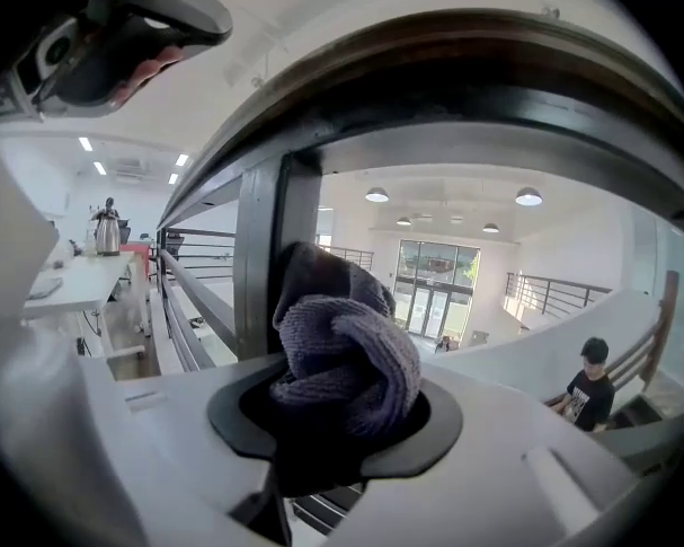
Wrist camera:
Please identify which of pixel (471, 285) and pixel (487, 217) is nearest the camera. The closer one is pixel (487, 217).
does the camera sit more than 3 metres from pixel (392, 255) yes
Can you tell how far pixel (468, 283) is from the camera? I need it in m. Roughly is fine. Close to 4.8 metres.
